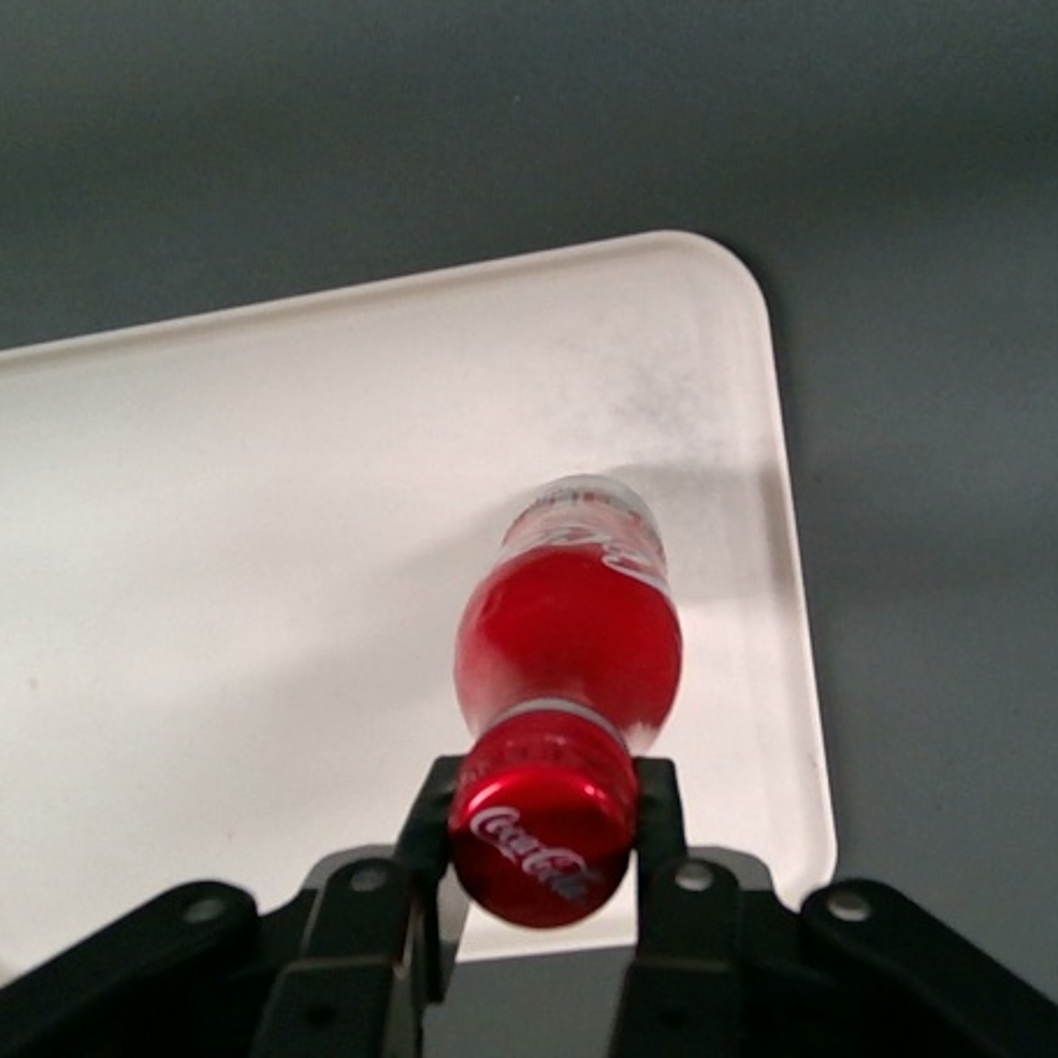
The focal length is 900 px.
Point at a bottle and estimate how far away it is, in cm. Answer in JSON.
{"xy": [569, 629], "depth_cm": 17.7}
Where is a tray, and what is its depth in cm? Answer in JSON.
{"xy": [165, 560], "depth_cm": 33.7}
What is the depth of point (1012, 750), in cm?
33.9
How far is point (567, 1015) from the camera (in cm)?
37.1
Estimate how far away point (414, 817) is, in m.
0.130
